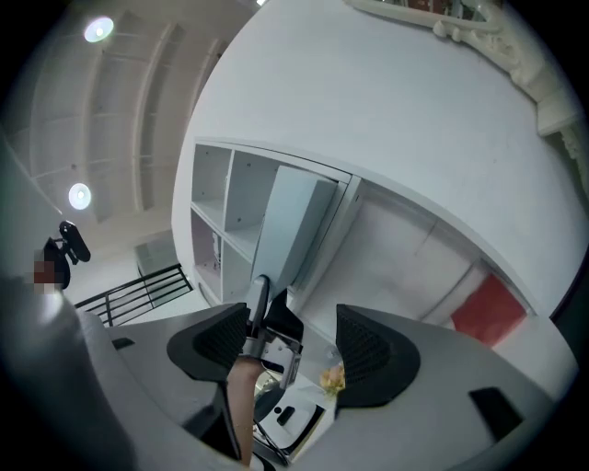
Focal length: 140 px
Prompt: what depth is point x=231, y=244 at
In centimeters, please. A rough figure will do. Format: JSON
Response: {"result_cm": 45}

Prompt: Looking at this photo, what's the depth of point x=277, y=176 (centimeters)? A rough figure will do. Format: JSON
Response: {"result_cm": 17}

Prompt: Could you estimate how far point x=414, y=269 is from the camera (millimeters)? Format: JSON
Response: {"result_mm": 373}

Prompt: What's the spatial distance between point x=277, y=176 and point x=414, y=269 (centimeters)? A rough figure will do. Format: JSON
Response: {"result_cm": 51}

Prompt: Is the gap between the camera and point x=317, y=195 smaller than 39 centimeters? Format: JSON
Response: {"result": true}

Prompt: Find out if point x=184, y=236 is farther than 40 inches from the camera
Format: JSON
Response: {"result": true}

